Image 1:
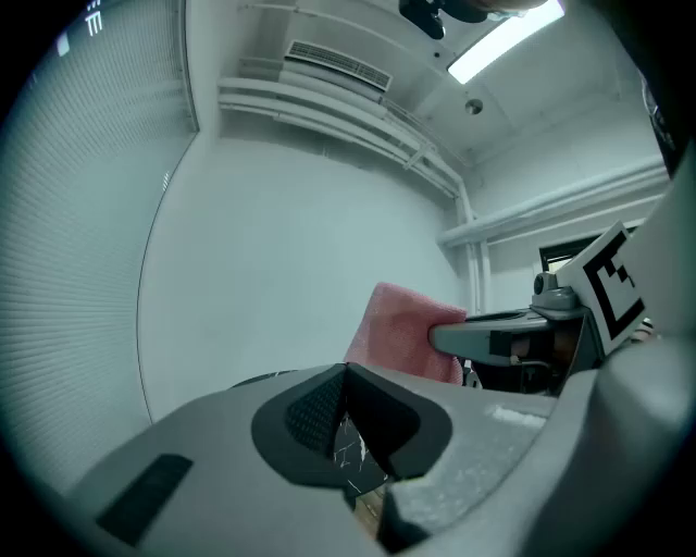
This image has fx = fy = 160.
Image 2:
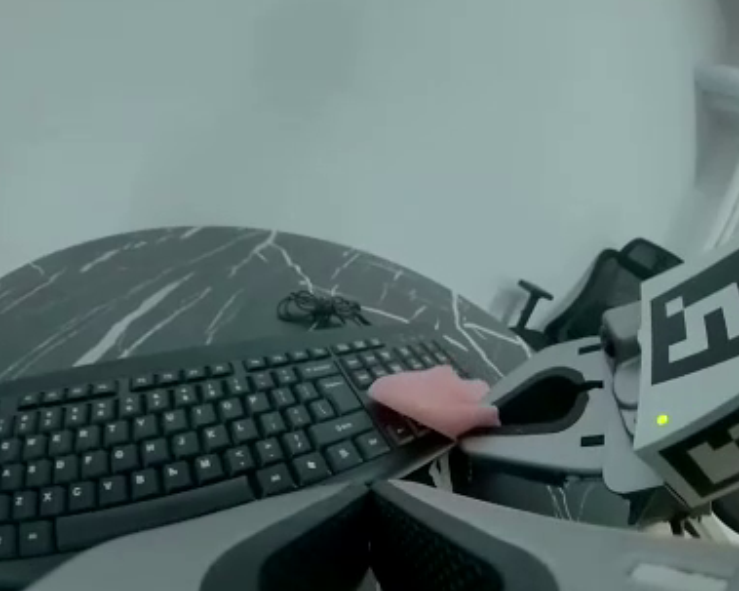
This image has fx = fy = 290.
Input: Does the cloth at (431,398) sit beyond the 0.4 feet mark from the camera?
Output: yep
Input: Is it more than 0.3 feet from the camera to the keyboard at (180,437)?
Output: yep
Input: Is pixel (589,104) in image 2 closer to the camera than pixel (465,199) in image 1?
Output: yep
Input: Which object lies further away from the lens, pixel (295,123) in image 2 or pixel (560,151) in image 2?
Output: pixel (560,151) in image 2
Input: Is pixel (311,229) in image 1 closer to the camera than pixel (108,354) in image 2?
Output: nope
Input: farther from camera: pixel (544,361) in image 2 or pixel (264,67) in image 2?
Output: pixel (264,67) in image 2
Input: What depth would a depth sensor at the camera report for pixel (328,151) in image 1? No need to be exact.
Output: around 5 feet
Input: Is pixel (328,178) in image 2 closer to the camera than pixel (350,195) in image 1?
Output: yep
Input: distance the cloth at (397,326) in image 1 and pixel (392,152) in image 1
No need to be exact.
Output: around 7 feet
